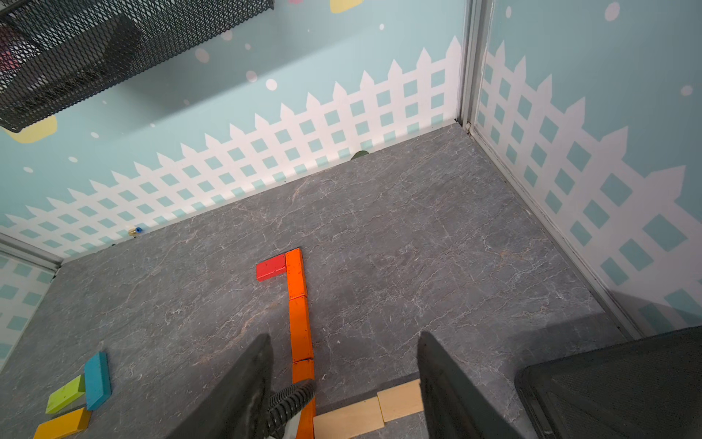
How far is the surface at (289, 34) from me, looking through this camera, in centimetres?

~43.9 cm

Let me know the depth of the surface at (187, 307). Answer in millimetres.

~495 mm

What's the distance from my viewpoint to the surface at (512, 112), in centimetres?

~44.6 cm

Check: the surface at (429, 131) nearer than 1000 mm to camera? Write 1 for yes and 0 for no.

1

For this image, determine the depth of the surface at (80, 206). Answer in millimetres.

~619 mm

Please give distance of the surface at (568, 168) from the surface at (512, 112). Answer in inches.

~5.6 in

